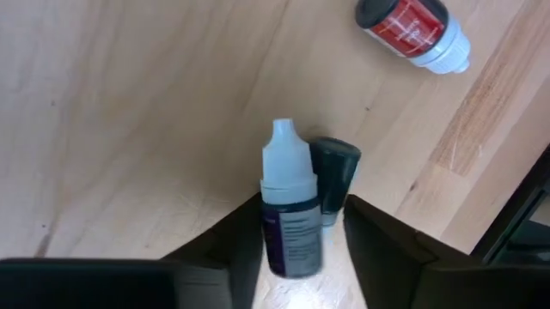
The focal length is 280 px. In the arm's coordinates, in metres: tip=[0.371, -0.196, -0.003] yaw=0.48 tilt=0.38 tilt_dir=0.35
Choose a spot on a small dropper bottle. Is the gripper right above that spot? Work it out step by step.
Small dropper bottle: at (290, 214)
Going straight down, the gripper lands at: (303, 205)
Gap right in the picture ≈ -0.014 m
Gap up in the picture ≈ 0.012 m, ignoring height (the point only appears below the landing spot because of the viewpoint)
Picture right, in the arm's axes = (cos(yaw), sin(yaw)) = (cos(0.48), sin(0.48)) = (0.887, 0.462)
Picture up, in the arm's axes = (-sin(yaw), cos(yaw)) = (-0.462, 0.887)
Move = gap right × picture right + gap up × picture up = -0.014 × (0.887, 0.462) + 0.012 × (-0.462, 0.887) = (-0.018, 0.004) m
Goal = tip + move = (0.371, -0.196) + (-0.018, 0.004) = (0.353, -0.192) m
Length of the move = √((-0.018)² + 0.004²) = 0.018 m
Lined up (within 0.02 m)? 0.018 < 0.02, so yes
